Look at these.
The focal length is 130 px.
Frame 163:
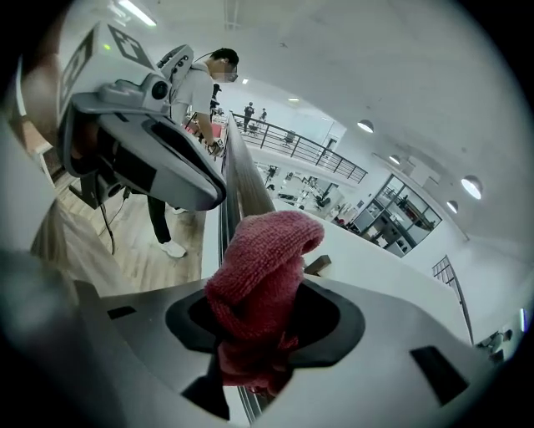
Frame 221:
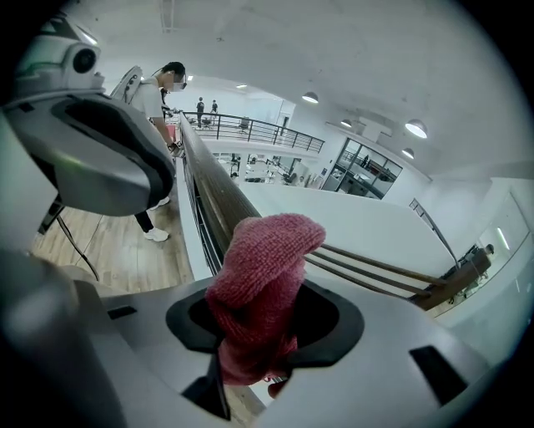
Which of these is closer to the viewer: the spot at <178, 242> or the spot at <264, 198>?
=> The spot at <178, 242>
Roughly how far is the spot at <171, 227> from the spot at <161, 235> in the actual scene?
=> 0.15 m
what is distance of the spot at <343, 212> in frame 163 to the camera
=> 7.61 m
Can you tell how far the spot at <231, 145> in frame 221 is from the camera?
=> 4.47 m
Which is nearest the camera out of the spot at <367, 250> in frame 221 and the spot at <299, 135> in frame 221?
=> The spot at <367, 250> in frame 221
